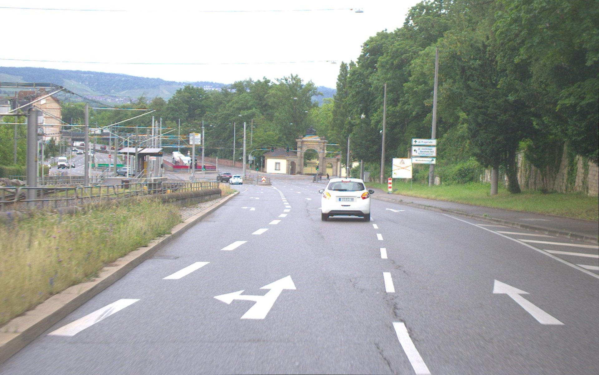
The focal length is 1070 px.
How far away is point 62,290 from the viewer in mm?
12441

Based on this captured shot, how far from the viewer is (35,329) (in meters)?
9.90

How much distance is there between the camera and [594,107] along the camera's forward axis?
34400mm

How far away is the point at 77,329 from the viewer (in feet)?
36.2

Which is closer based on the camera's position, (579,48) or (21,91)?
(579,48)

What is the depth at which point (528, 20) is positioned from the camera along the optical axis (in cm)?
3504

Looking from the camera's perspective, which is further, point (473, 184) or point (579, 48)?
point (473, 184)

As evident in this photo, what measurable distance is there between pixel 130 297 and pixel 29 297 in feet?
8.44

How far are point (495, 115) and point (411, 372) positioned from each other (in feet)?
151

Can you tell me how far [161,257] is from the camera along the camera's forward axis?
65.8 feet

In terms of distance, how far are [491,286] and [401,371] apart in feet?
24.1

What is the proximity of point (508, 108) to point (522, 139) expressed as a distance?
72.0 inches

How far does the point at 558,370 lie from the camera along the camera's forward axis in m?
8.77

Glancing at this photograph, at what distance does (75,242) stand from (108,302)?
7.53 ft

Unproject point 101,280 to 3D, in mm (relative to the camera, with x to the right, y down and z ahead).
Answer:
(-2573, 1260, 14038)

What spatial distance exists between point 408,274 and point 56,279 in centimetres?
666

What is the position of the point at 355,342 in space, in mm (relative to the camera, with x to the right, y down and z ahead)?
(548, 1490, 10099)

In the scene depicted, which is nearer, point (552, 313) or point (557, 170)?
point (552, 313)

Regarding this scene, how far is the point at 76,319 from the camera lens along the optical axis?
37.8ft

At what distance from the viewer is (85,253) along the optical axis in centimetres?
1473

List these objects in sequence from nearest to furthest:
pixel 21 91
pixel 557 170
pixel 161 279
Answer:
pixel 161 279, pixel 21 91, pixel 557 170

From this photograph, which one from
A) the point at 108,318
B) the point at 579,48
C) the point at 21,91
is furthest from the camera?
the point at 21,91

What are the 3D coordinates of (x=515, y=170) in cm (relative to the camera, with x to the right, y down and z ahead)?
(1180, -71, 5796)
